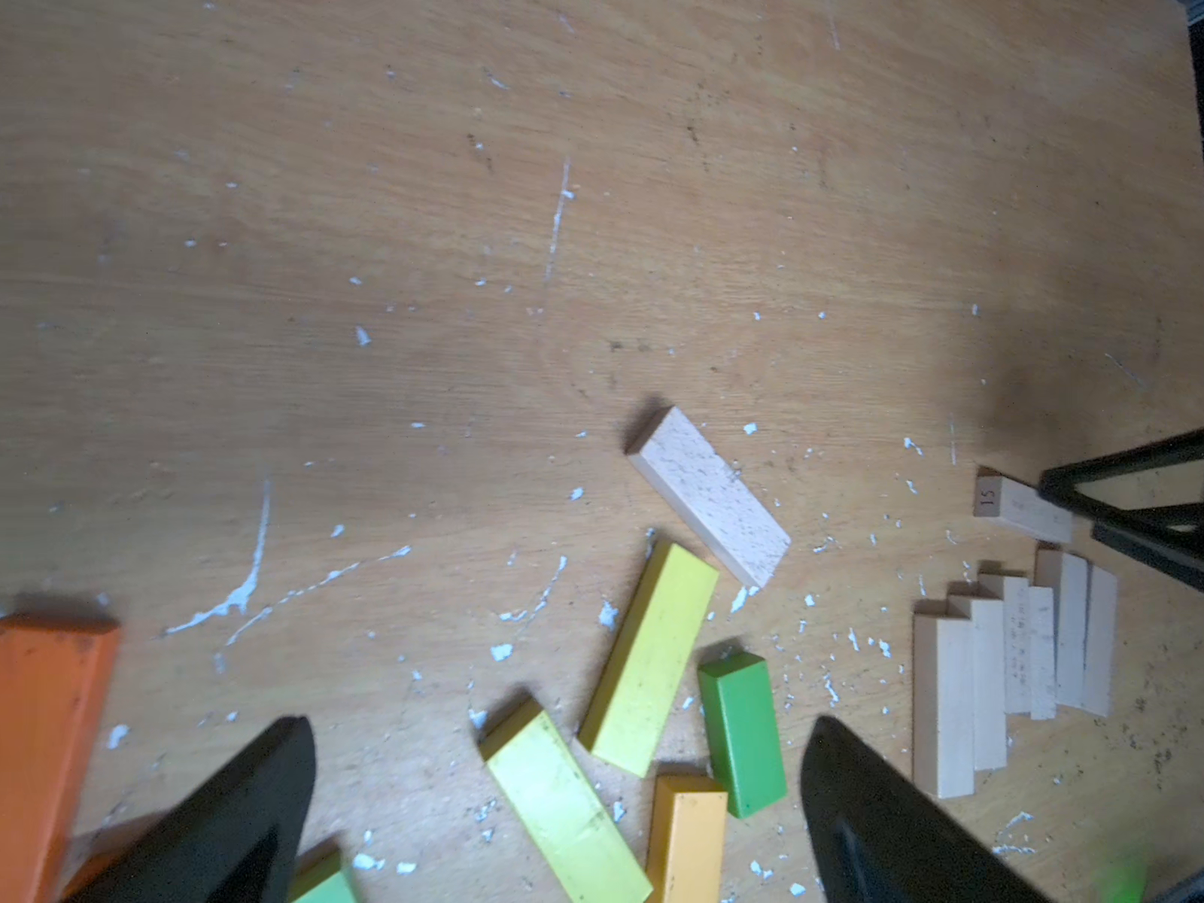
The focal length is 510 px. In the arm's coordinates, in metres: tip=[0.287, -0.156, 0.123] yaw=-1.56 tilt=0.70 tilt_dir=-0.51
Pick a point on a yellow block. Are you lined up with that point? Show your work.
Yellow block: pixel (562, 805)
Spot straight below the gripper: (433, 627)
Offset right in the image ≈ 0.049 m
Offset up in the image ≈ -0.066 m
Image right, in the arm's axes = (cos(yaw), sin(yaw)) = (cos(-1.56), sin(-1.56)) = (0.011, -1.000)
Image up, in the arm's axes = (-sin(yaw), cos(yaw)) = (1.000, 0.011)
Move = offset right × image right + offset up × image up = 0.049 × (0.011, -1.000) + (-0.066) × (1.000, 0.011) = (-0.065, -0.050) m
Target = tip + move = (0.287, -0.156) + (-0.065, -0.050) = (0.222, -0.206) m
Length of the move = √((-0.065)² + (-0.050)²) = 0.082 m
Lined up (within 0.02 m)? 0.082 ≥ 0.02, so no
